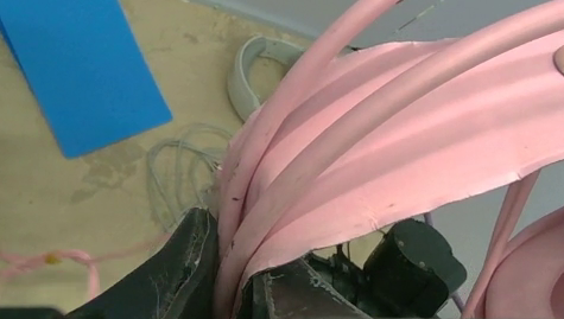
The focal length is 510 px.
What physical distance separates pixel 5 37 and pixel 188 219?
0.551 meters

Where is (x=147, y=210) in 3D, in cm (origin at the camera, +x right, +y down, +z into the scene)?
(-16.2, 6.1, 61.2)

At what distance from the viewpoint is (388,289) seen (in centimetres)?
42.5

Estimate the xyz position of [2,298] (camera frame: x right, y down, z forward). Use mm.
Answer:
(-268, 133, 485)

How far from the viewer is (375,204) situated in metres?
0.092

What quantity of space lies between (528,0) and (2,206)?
0.801 m

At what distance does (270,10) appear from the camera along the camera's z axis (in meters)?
0.876

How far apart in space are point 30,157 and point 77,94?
3.85 inches

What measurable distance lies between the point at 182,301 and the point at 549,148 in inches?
2.74

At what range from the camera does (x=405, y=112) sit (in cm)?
10.0

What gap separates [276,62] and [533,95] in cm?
76.4

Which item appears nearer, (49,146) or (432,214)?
(49,146)

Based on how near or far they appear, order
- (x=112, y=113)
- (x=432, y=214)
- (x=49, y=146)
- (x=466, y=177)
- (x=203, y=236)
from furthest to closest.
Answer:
(x=432, y=214), (x=112, y=113), (x=49, y=146), (x=203, y=236), (x=466, y=177)

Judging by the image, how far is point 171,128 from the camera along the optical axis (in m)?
0.674

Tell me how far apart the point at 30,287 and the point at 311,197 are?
0.497 metres

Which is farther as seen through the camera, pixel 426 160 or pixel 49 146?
pixel 49 146

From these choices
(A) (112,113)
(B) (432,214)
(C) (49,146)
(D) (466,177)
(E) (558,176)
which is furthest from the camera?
(B) (432,214)

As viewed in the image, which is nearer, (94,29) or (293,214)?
(293,214)

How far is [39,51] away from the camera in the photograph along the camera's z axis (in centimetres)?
58.2

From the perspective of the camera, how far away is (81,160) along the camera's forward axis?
58.0 centimetres

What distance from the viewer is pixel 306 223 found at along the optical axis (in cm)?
9.3

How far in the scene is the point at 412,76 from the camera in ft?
0.288

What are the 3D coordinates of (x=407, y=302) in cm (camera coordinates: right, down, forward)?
(10.2, 11.6, 42.3)
